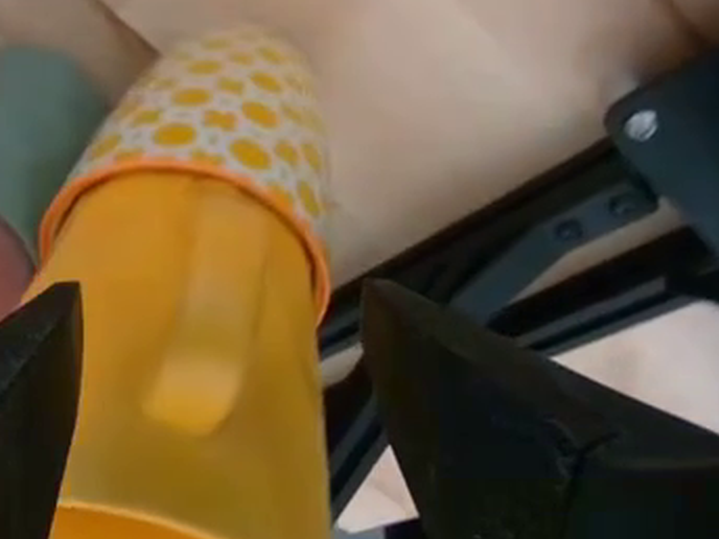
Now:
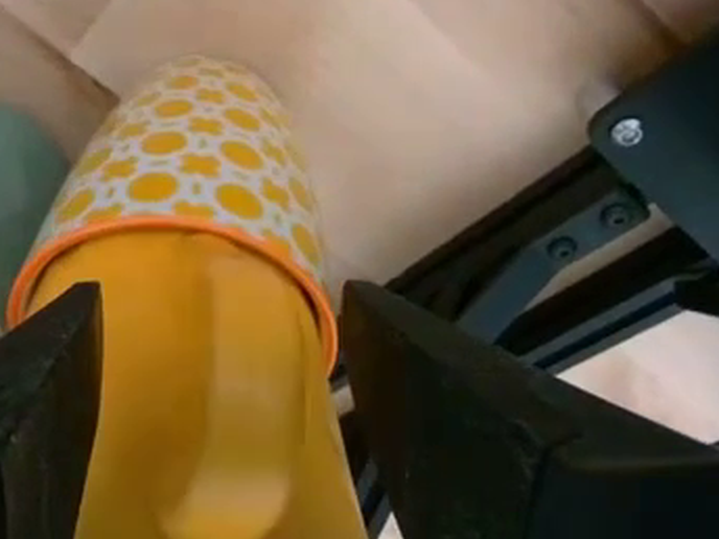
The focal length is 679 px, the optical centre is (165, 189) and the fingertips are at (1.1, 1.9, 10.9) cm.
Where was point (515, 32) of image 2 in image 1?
[542, 20]
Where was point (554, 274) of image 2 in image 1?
[560, 256]
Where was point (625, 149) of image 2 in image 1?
[638, 142]
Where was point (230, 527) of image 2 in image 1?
[197, 408]
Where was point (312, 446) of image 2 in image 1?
[270, 344]
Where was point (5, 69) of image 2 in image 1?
[59, 21]
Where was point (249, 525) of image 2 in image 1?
[213, 408]
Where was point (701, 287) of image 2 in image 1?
[705, 281]
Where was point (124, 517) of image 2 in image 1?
[115, 407]
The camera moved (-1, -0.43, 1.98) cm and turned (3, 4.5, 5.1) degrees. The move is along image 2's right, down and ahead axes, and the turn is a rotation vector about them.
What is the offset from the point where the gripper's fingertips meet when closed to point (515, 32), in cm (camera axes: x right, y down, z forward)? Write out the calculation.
Same point in image 1: (542, 20)
Lens distortion: small
Without the rotation = (542, 20) rotated by (-3, -4.5, -5.1) degrees = (457, 34)
Disparity in x = 457 - 515 = -58 px
Pixels from centre = 457 - 165 = 292 px
Depth = (focal length · move right - pixels from centre · move ahead) / disparity = (679 · (-1) - 292 · 1.98) / (-58) = (-679 - 578.16) / (-58) = -1257.16 / (-58) = 21.7 cm
Right of the camera = (x - centre x) · depth / focal length = (515 - 165) · 21.7 / 679 = 11.2 cm
Down from the camera = (y - centre y) · depth / focal length = (32 - 189) · 21.7 / 679 = -5.0 cm
Offset = (right, down, depth) - fingertips = (11.2, -5.0, 21.7) - (1.1, 1.9, 10.9) = (10.1, -6.9, 10.8) cm
Between the fingers? no
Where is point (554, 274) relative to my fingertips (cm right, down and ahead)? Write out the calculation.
Same point in image 1: (560, 256)
Lens distortion: small
Without the rotation = (560, 256) rotated by (-3, -4.5, -5.1) degrees = (499, 257)
Disparity in x = 499 - 554 = -55 px
Pixels from centre = 499 - 165 = 334 px
Depth = (focal length · move right - pixels from centre · move ahead) / disparity = (679 · (-1) - 334 · 1.98) / (-55) = (-679 - 661.32) / (-55) = -1340.32 / (-55) = 24.4 cm
Right of the camera = (x - centre x) · depth / focal length = (554 - 165) · 24.4 / 679 = 14.0 cm
Down from the camera = (y - centre y) · depth / focal length = (274 - 189) · 24.4 / 679 = 3.1 cm
Offset = (right, down, depth) - fingertips = (14.0, 3.1, 24.4) - (1.1, 1.9, 10.9) = (12.9, 1.2, 13.5) cm
Between the fingers? no
